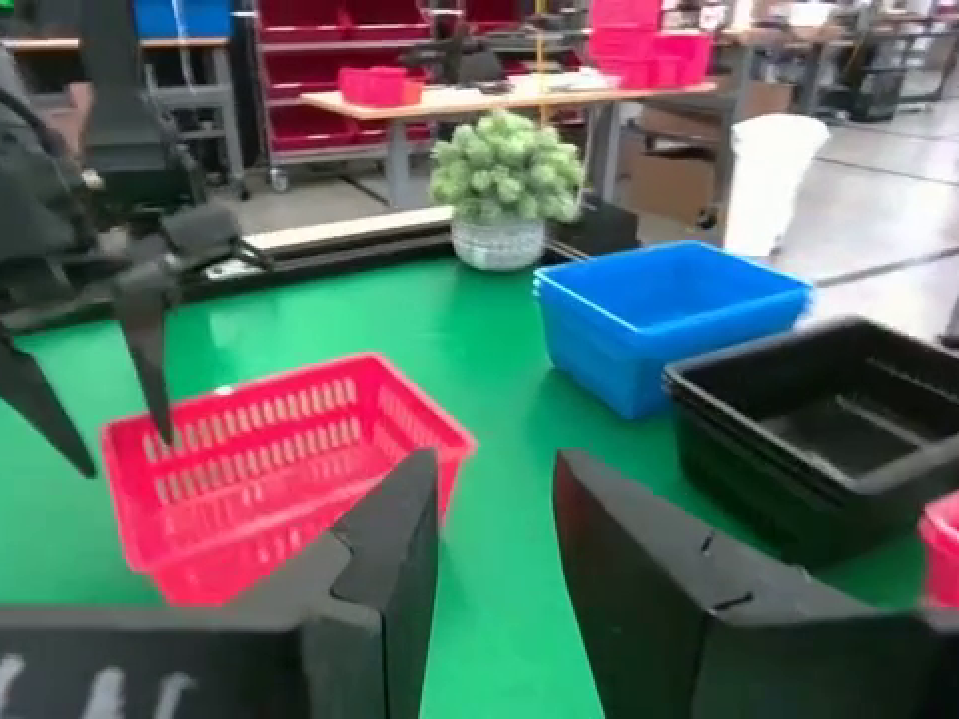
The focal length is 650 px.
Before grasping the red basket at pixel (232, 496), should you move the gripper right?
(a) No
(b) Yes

(a) No

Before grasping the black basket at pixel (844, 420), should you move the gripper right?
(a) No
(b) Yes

(b) Yes

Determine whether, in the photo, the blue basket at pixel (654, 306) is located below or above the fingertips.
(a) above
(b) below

(a) above

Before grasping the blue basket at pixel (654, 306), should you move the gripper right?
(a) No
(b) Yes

(b) Yes

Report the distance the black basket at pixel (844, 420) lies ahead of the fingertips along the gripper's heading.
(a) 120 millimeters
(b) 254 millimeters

(b) 254 millimeters

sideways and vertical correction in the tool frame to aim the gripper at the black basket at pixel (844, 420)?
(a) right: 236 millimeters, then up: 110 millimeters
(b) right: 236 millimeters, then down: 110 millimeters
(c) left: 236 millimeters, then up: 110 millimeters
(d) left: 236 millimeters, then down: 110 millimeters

(b) right: 236 millimeters, then down: 110 millimeters

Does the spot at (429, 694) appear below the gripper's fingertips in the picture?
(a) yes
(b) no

(a) yes

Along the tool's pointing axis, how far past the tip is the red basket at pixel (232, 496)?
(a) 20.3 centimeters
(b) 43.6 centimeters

(a) 20.3 centimeters

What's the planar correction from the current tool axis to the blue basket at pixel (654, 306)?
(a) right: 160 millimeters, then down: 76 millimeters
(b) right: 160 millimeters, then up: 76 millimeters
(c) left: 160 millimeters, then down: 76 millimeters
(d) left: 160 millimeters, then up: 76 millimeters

(a) right: 160 millimeters, then down: 76 millimeters

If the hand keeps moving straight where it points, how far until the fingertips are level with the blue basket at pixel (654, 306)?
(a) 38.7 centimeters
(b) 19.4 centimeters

(a) 38.7 centimeters

